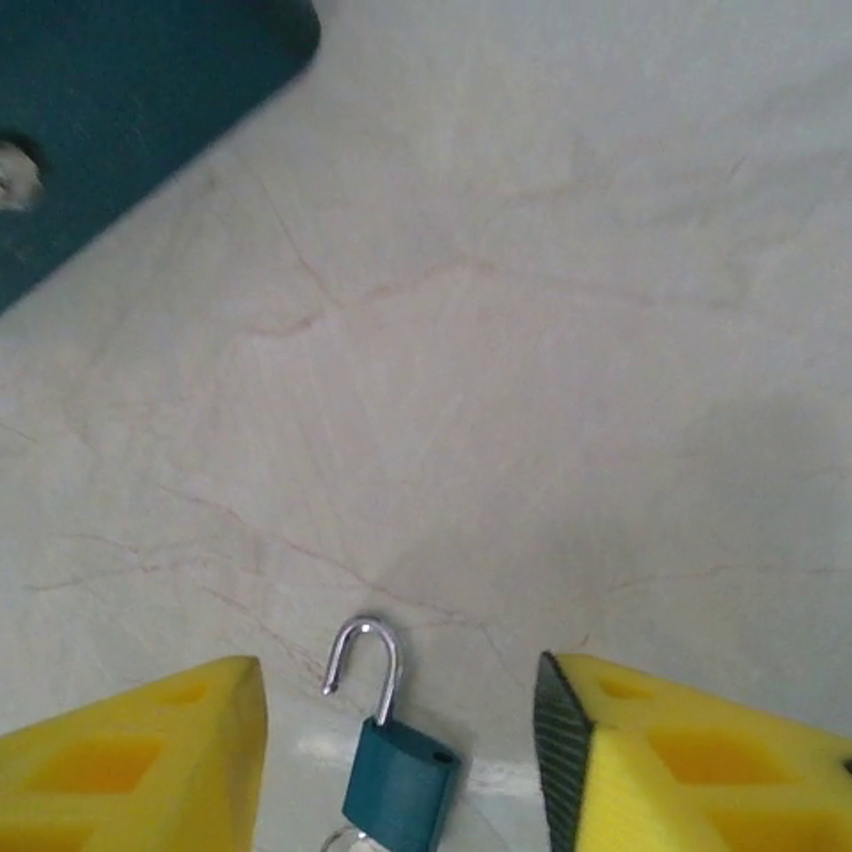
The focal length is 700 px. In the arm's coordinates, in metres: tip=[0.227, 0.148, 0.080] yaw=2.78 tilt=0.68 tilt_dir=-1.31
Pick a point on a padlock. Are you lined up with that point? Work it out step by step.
Padlock: at (400, 781)
Where the gripper would land, going straight down: (535, 604)
Error right in the picture: about -0.030 m
Error up in the picture: about -0.040 m
Picture right, in the arm's axes = (cos(yaw), sin(yaw)) = (cos(2.78), sin(2.78)) = (-0.935, 0.354)
Picture up, in the arm's axes = (-sin(yaw), cos(yaw)) = (-0.354, -0.935)
Move = error right * picture right + error up * picture up = -0.030 * (-0.935, 0.354) + (-0.040) * (-0.354, -0.935) = (0.042, 0.027) m
Target = tip + move = (0.227, 0.148) + (0.042, 0.027) = (0.269, 0.175) m
Length of the move = sqrt(0.042^2 + 0.027^2) = 0.050 m
Lined up (within 0.02 m)? 0.050 >= 0.02, so no
